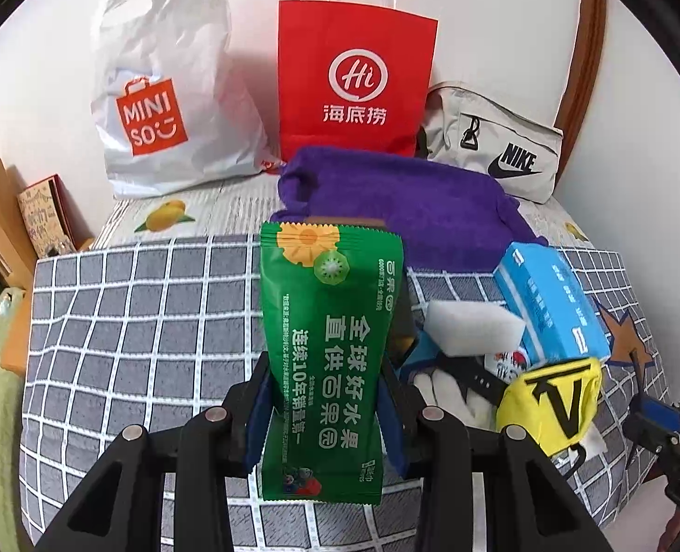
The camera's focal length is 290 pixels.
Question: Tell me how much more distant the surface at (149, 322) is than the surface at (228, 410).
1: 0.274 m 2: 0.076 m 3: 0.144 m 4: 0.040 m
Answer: 3

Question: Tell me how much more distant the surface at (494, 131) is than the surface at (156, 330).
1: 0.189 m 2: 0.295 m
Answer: 1

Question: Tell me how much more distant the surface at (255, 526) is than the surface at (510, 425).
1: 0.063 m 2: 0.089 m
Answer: 1

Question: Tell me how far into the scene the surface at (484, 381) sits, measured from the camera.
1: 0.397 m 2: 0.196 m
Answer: 2

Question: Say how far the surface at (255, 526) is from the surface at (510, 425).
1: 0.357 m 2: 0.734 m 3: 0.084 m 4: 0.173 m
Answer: 4

